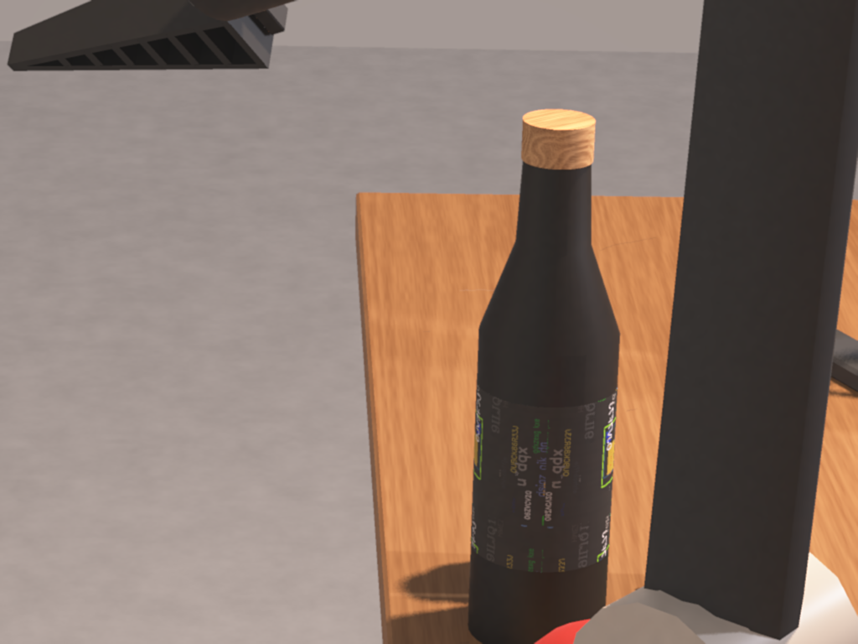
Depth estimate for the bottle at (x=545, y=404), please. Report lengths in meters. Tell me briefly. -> About 1.32 m from the camera.
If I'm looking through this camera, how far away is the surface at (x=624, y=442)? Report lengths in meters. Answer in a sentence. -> It's roughly 1.60 m from the lens.
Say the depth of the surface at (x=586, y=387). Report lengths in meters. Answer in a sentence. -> I'd say 1.32 m.
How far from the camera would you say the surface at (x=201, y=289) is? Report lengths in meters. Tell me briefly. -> About 4.56 m.
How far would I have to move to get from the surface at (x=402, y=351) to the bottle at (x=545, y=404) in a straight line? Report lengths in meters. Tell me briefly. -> About 0.39 m.
